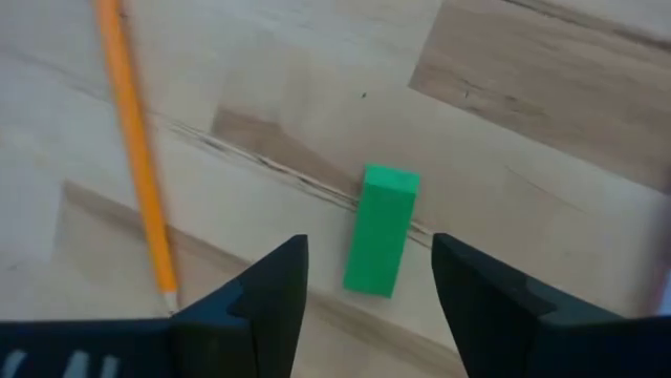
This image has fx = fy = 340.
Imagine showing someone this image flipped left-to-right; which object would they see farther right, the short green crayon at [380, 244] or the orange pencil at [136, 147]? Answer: The orange pencil
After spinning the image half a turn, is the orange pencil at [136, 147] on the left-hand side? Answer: No
